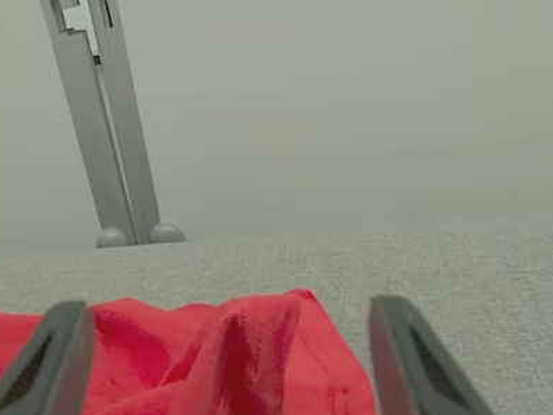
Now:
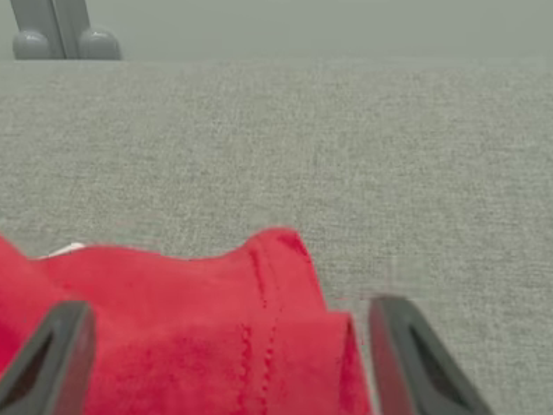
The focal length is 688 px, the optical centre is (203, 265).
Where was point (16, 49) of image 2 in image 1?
[99, 243]
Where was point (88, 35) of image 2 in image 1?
[158, 229]
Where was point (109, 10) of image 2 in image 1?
[177, 207]
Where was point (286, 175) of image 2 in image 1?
[368, 300]
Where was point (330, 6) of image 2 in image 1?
[358, 190]
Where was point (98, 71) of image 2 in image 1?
[202, 246]
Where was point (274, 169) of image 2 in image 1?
[358, 297]
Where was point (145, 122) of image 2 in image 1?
[254, 275]
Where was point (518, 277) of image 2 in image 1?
[548, 349]
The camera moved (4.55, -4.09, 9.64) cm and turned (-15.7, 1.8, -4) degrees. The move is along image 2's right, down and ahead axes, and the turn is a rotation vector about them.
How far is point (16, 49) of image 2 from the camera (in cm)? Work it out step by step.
Same point in image 1: (99, 243)
Lens distortion: small
Without the rotation = (99, 243) rotated by (15.7, -1.8, 4) degrees = (80, 39)
Parallax in x = 80 - 16 = 64 px
Pixels from centre = 80 - 203 = -123 px
Depth = (focal length · move right - pixels from centre · move ahead) / parallax = (688 · 4.55 - (-123) · 9.64) / 64 = (3130.4 - (-1185.72)) / 64 = 4316.12 / 64 = 67.4 cm
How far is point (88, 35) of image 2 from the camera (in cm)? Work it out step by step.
Same point in image 1: (158, 229)
Lens distortion: small
Without the rotation = (158, 229) rotated by (15.7, -1.8, 4) degrees = (143, 28)
Parallax in x = 143 - 88 = 55 px
Pixels from centre = 143 - 203 = -60 px
Depth = (focal length · move right - pixels from centre · move ahead) / parallax = (688 · 4.55 - (-60) · 9.64) / 55 = (3130.4 - (-578.4)) / 55 = 3708.8 / 55 = 67.4 cm
